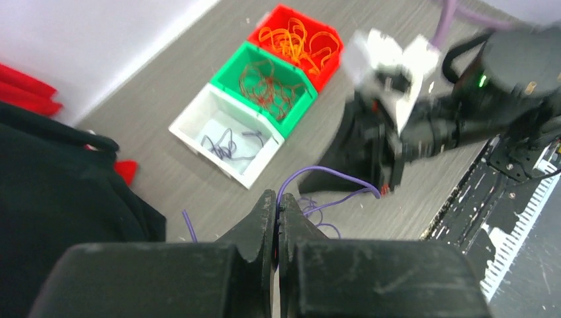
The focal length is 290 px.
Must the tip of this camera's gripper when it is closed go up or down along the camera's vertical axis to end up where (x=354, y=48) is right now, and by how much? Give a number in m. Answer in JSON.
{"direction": "up", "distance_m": 0.105}

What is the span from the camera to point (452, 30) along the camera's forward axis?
659mm

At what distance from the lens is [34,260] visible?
37.5cm

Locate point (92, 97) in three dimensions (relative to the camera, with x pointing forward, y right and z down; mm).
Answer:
(643, -427, -145)

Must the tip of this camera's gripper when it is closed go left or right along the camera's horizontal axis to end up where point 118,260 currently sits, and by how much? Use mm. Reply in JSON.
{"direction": "left", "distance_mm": 16}

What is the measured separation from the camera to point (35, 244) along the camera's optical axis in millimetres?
372

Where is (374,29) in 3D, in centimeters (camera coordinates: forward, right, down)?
(66.8, 22.0, -30.8)

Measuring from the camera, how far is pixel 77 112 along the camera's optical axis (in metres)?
0.635

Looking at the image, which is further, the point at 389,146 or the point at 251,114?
the point at 251,114

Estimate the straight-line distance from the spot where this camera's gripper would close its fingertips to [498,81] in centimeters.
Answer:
17.2

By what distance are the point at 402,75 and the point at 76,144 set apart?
400 millimetres

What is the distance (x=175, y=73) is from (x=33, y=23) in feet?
0.837

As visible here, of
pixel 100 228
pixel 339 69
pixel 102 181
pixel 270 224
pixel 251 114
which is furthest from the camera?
pixel 339 69

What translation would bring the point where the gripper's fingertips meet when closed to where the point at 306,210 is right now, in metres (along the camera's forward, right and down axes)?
(0.394, 0.052, 0.076)

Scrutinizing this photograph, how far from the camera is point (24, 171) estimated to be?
32.4 centimetres

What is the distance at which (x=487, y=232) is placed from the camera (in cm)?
51.1

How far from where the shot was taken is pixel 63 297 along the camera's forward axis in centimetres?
3.0

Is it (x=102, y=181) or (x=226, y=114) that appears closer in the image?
(x=102, y=181)

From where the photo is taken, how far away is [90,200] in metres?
0.403

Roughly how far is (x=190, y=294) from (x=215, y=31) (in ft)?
2.495

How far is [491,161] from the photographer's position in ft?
1.791

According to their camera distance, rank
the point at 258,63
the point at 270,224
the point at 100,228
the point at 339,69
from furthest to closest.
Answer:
the point at 339,69 > the point at 258,63 > the point at 100,228 > the point at 270,224

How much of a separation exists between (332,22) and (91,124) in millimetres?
605

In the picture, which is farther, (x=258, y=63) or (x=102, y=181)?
(x=258, y=63)

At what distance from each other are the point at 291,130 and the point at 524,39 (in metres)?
0.399

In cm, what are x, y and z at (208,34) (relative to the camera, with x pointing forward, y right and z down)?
(69.5, -17.5, -30.8)

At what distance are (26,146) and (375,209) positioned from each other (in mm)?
522
